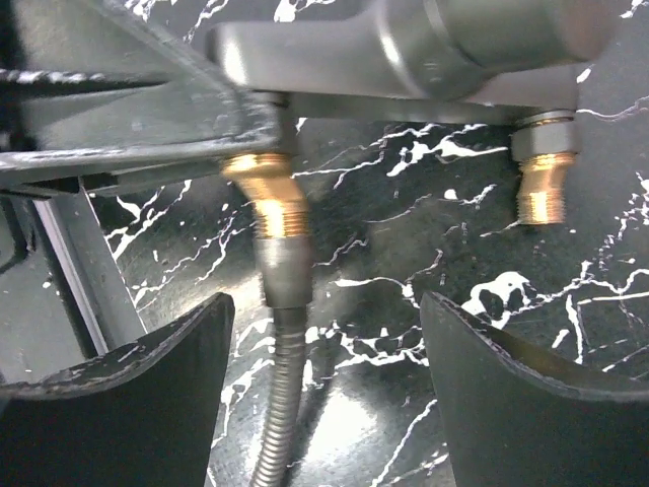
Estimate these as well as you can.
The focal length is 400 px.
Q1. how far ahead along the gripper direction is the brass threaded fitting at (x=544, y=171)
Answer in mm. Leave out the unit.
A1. 66

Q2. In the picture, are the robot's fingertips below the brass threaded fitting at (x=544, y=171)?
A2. Yes.

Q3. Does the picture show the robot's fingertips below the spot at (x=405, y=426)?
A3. No.

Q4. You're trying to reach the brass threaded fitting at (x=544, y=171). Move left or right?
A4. right

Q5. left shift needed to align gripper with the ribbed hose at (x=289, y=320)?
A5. Yes.

